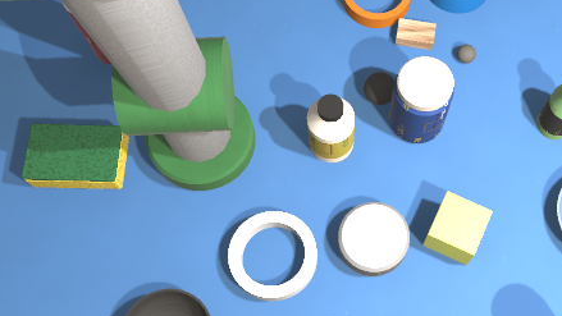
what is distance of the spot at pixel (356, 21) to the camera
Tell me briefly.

The camera is 1012 mm from the spot at pixel (356, 21).

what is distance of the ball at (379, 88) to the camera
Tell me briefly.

The camera is 935 mm from the ball at (379, 88).

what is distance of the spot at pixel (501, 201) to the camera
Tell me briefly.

The camera is 915 mm from the spot at pixel (501, 201).

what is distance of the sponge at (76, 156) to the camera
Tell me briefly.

The camera is 938 mm from the sponge at (76, 156).

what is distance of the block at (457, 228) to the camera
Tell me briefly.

The camera is 850 mm from the block at (457, 228).

